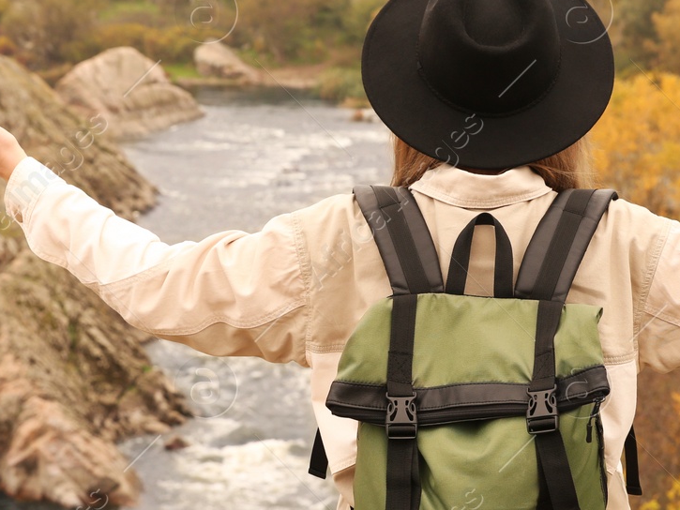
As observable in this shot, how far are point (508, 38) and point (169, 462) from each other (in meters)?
27.3

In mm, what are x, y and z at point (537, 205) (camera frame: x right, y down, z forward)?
(330, -82, 1822)

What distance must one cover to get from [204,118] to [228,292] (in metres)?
53.2

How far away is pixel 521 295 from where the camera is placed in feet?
5.80

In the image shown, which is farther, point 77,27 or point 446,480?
point 77,27

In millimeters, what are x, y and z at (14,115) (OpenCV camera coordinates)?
(-12534, -5398, 42953)

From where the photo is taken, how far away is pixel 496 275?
177 centimetres

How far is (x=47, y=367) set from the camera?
99.6 feet

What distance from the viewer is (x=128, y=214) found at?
41.9 m

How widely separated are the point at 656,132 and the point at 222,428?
47.3ft

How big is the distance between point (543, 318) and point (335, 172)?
4312cm

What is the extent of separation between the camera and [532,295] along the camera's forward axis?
1757 mm

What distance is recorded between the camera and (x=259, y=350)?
76.5 inches

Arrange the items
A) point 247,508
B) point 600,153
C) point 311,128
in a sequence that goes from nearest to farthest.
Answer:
1. point 247,508
2. point 600,153
3. point 311,128

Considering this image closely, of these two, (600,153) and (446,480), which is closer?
(446,480)

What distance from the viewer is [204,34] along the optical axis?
61.9 meters

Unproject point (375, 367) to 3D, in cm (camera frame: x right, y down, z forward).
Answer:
(6, 17, 171)

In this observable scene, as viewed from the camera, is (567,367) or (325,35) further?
(325,35)

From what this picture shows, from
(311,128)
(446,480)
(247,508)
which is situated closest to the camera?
(446,480)

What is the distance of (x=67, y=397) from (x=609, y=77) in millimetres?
29250

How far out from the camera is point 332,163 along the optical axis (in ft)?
151

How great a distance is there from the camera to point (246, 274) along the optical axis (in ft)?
6.02

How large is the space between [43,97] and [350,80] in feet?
48.7
